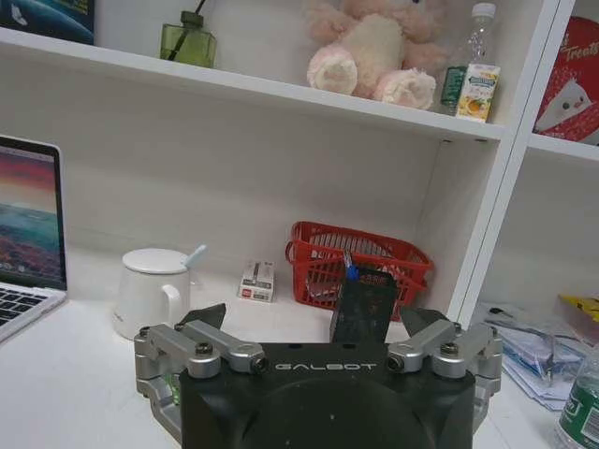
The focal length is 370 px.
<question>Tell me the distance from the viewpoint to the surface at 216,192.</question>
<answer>74.3cm, roughly.</answer>
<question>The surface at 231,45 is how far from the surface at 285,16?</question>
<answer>Close to 11.3cm.</answer>
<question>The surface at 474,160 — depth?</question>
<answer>Approximately 54.9cm.</answer>
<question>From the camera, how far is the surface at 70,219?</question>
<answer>Around 76.4cm.</answer>
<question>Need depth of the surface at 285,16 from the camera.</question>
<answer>66.7cm from the camera.</answer>
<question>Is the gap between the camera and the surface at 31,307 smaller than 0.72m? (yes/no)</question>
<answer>Yes</answer>
